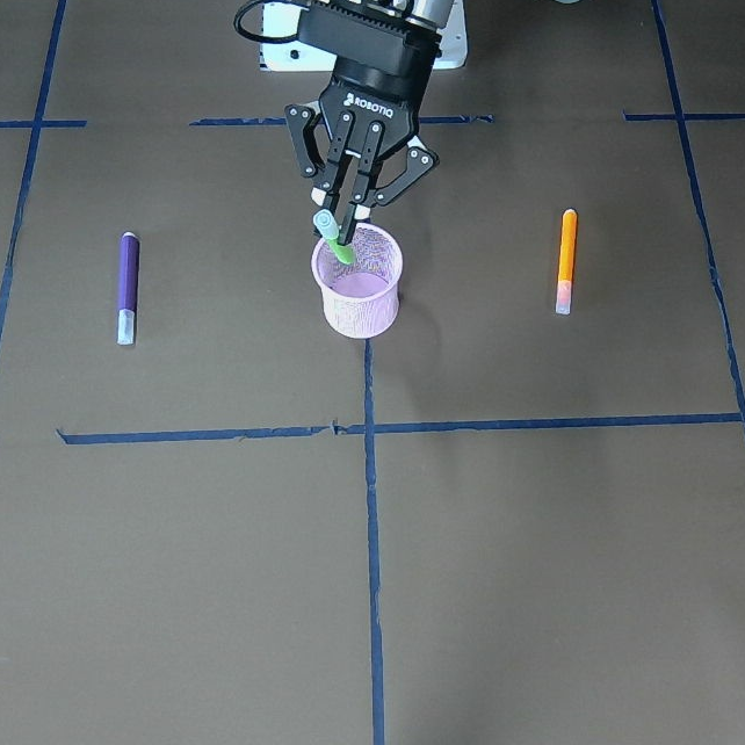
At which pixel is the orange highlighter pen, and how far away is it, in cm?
(565, 272), 91.6 cm
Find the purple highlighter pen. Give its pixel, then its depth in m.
(129, 243), 0.902 m
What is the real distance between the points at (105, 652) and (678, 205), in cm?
78.2
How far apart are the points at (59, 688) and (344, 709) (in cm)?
25.7
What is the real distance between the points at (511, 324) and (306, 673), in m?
0.412
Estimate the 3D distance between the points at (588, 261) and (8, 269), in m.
0.653
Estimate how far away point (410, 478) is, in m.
0.815
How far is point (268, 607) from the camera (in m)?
0.756
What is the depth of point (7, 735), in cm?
70.4
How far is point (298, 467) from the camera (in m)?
0.813
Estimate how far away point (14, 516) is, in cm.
78.2
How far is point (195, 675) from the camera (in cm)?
73.1
